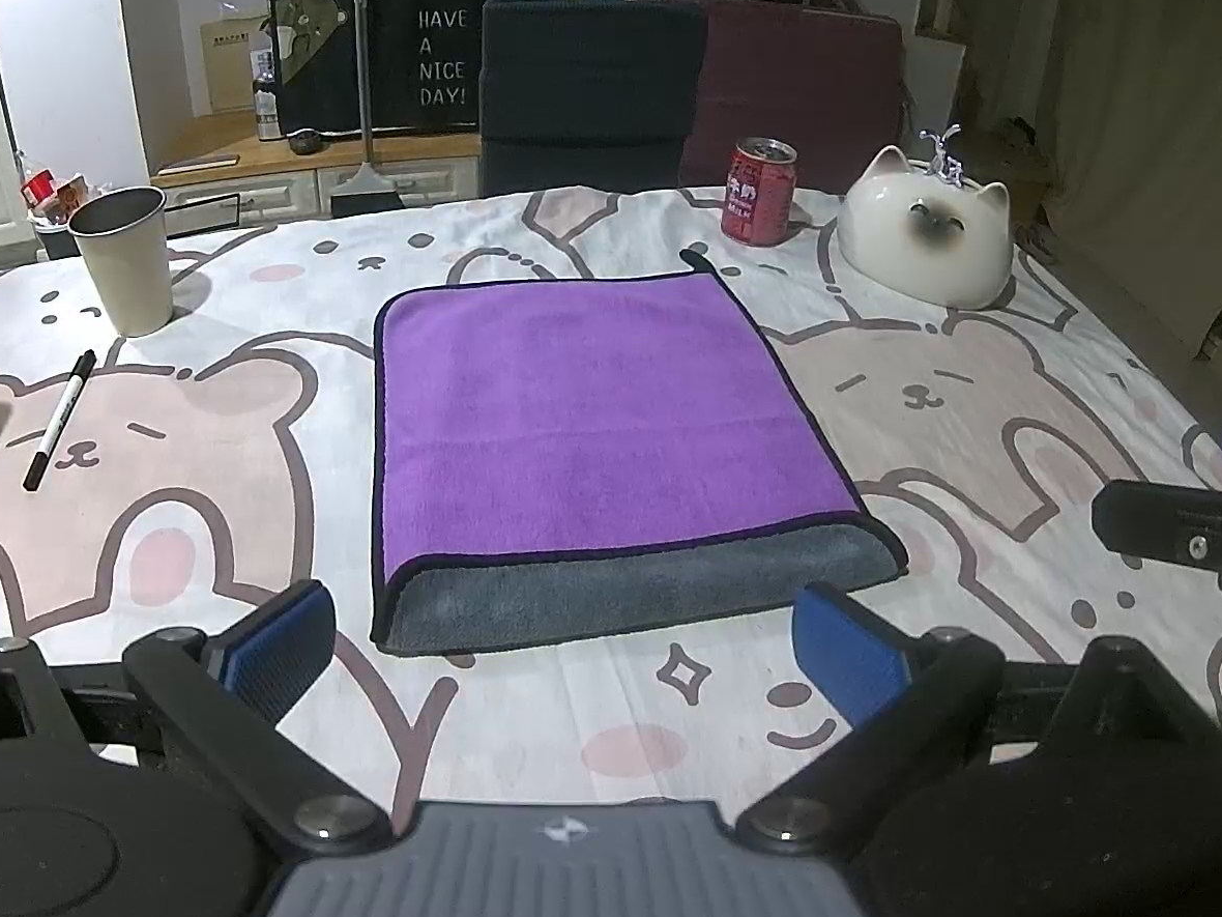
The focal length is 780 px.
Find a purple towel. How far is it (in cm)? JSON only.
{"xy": [597, 457], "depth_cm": 47.8}
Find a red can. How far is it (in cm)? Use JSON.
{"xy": [763, 167], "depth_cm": 65.9}
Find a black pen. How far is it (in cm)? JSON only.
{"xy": [85, 363], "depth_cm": 52.0}
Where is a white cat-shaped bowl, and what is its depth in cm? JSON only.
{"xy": [925, 236], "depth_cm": 62.1}
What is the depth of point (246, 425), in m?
0.488
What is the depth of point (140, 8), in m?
1.759
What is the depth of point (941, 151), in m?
0.611
